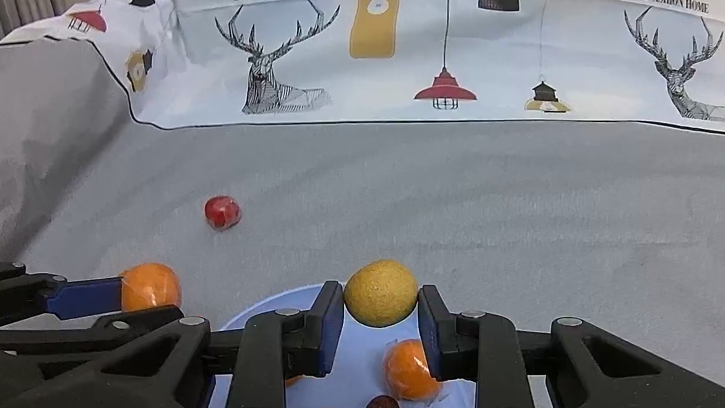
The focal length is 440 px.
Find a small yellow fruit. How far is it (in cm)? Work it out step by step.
Position in the image: (379, 294)
Opposite edges: (366, 265), (395, 323)
Span in the image = sqrt((395 - 366)^2 + (323 - 265)^2) = 65 px
Physical span ≈ 2.1 cm
Depth = focal length * physical span / span in the image = 440 * 2.1 / 65 = 14.2 cm
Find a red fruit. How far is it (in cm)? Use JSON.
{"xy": [221, 209], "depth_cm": 38.4}
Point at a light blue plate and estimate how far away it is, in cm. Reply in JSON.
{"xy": [354, 381], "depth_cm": 27.0}
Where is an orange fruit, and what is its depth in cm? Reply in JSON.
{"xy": [150, 283], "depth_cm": 20.0}
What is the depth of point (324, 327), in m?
0.106
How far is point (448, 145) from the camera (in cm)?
48.1
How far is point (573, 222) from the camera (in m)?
0.373
